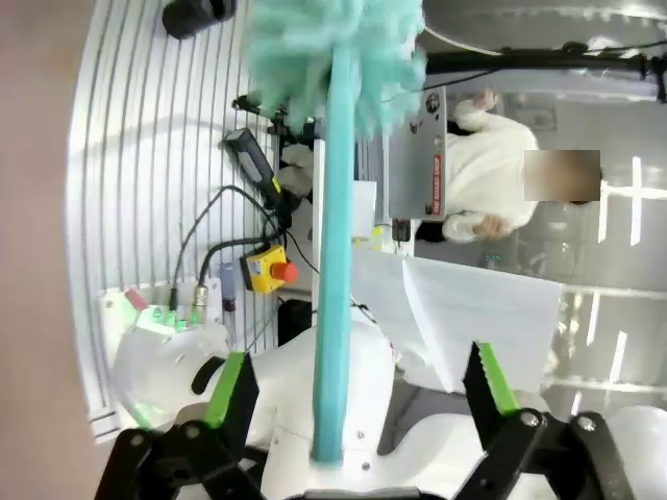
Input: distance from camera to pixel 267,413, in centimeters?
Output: 37.9 cm
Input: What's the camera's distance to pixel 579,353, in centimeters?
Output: 202.8 cm
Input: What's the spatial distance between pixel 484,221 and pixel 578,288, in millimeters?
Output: 1162 mm
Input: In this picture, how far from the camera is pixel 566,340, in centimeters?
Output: 207.9 cm
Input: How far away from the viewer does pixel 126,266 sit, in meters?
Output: 0.507 m
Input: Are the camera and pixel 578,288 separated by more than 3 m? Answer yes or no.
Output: No
